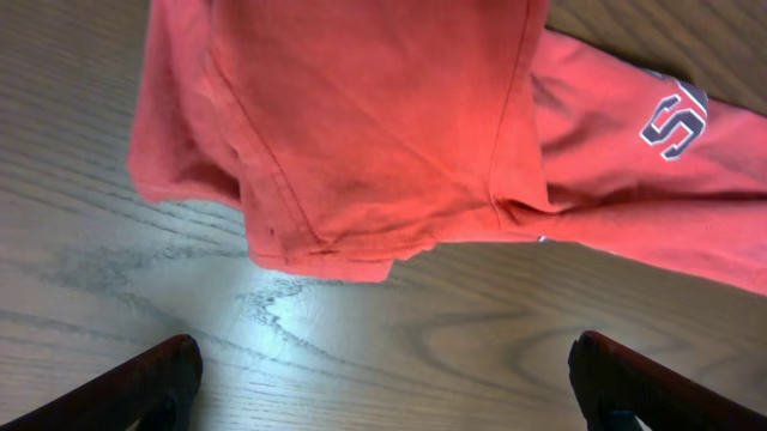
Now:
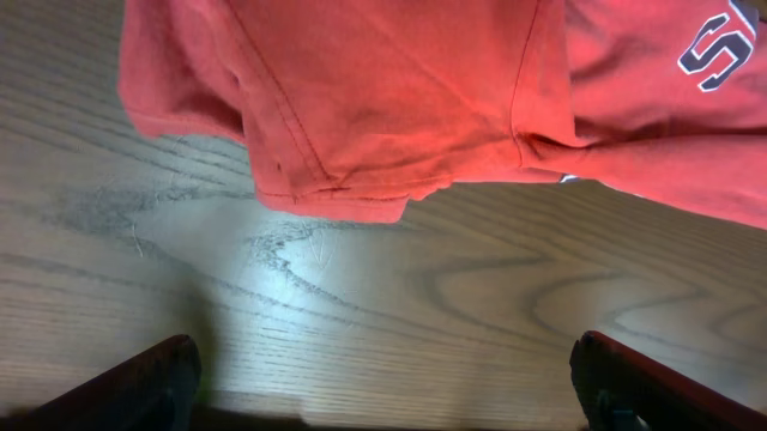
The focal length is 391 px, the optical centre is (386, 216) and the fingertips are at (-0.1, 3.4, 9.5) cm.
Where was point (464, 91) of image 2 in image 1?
[444, 165]
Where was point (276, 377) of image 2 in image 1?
out of view
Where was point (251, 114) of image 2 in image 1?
[248, 184]
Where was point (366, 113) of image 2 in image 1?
[354, 184]
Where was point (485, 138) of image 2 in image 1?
[465, 205]
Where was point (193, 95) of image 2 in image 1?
[195, 165]
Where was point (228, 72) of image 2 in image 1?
[228, 145]
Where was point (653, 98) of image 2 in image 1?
[621, 166]
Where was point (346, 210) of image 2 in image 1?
[335, 270]
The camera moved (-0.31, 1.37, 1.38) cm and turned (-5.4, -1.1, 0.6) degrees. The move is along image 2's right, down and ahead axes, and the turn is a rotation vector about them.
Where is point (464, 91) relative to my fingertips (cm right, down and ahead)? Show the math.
Match in image 1: (444, 165)
Lens distortion: small
Corrected for the turn = (444, 165) rotated by (5.4, 1.1, -0.6) degrees = (452, 126)
Shift in y = 126 − 91 = 35 px
Pixels from centre = 126 − 216 = -90 px
Depth = (focal length × move down − pixels from centre × move ahead) ÷ shift = (391 × 1.37 − (-90) × 1.38) ÷ 35 = (535.67 − (-124.2)) ÷ 35 = 659.87 ÷ 35 = 18.9 cm
Right of the camera = (x − centre x) × depth ÷ focal length = (464 − 386) × 18.9 ÷ 391 = 3.8 cm
Down from the camera = (y − centre y) × depth ÷ focal length = (91 − 216) × 18.9 ÷ 391 = -6.0 cm
From the fingertips = (right, down, depth) − fingertips = (3.8, -6.0, 18.9) − (-0.1, 3.4, 9.5) = (3.9, -9.4, 9.4) cm
Would closing now pinch that exact spot? no
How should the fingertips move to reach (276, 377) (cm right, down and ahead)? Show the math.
Match in image 1: out of view, so can't triangulate
Depth ≈ 29.4 cm
Right of the camera ≈ -8.4 cm
Down from the camera ≈ 12.3 cm
From the fingertips = (right, down, depth) − fingertips = (-8.4, 12.3, 29.4) − (-0.1, 3.4, 9.5) = (-8.3, 8.9, 19.9) cm
Would closing now pinch that exact spot? no
